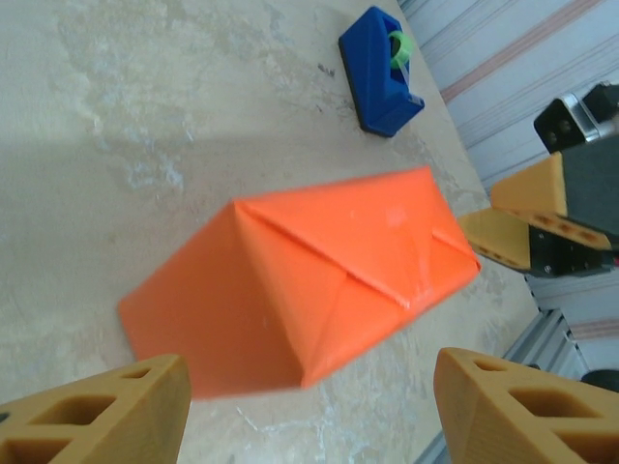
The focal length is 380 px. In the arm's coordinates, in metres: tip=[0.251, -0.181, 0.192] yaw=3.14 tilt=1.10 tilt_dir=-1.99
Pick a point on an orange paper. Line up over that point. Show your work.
Orange paper: pixel (295, 279)
Going straight down, the gripper lands at: (117, 402)
Offset right in the picture: about 0.012 m
Offset up in the picture: about 0.033 m
Picture right, in the arm's axes = (cos(yaw), sin(yaw)) = (cos(3.14), sin(3.14)) = (-1.000, 0.002)
Picture up, in the arm's axes = (-sin(yaw), cos(yaw)) = (-0.002, -1.000)
Move = offset right * picture right + offset up * picture up = 0.012 * (-1.000, 0.002) + 0.033 * (-0.002, -1.000) = (-0.012, -0.033) m
New position = tip + move = (0.251, -0.181) + (-0.012, -0.033) = (0.239, -0.214) m
Length of the move = sqrt((-0.012)^2 + (-0.033)^2) = 0.035 m
Already lined up (within 0.02 m)? 0.035 >= 0.02, so no
